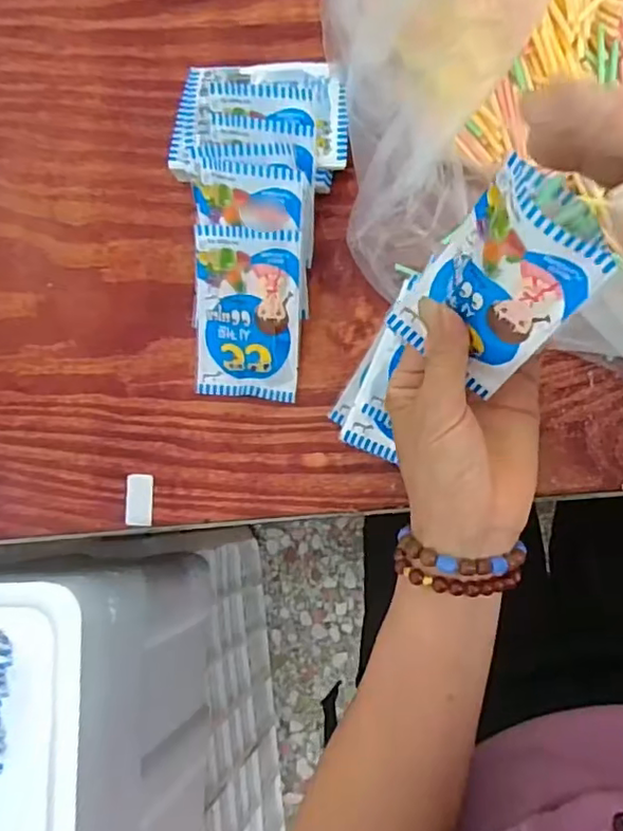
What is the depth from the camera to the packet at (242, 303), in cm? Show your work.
Edges: (249, 229), (249, 398)
Real span across the line of sight ≈ 10.4 cm
Span in pixels = 398 - 229 = 169 px
Focal length ≈ 630 px
Depth = focal length × real span / span in pixels = 630 × 10.4 / 169 = 38.8 cm
